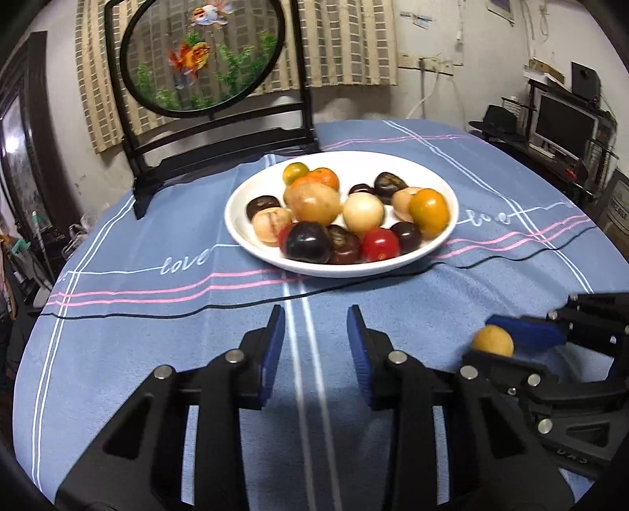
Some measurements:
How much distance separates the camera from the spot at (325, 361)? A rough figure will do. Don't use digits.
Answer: Six inches.
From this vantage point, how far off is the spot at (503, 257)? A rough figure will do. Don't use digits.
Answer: Seven inches.
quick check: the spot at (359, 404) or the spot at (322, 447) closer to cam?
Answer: The spot at (322, 447).
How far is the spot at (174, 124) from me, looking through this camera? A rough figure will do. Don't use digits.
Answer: Thirty-four inches.
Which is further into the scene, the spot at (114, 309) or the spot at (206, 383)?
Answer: The spot at (114, 309).
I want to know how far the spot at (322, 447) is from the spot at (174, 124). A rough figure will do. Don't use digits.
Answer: Forty-seven inches.
